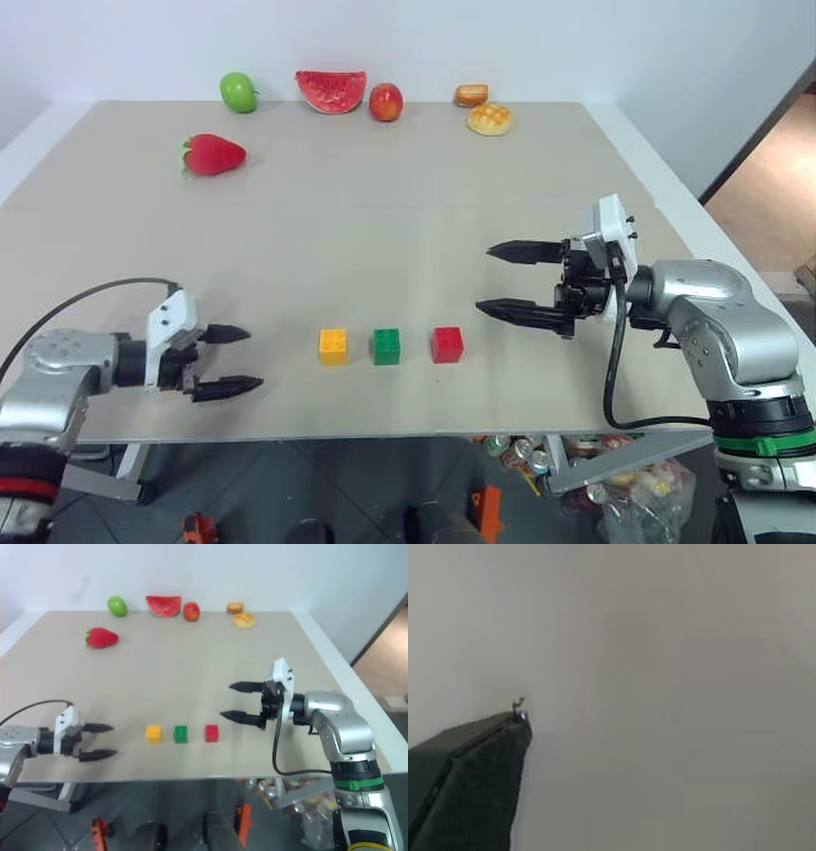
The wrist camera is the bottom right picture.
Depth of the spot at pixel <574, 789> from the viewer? Roughly 0.103 m.
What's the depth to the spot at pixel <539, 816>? Roughly 0.101 m.
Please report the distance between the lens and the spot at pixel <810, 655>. Roughly 0.113 m.
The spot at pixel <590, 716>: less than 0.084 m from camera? No.
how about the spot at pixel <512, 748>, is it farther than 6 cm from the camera Yes.
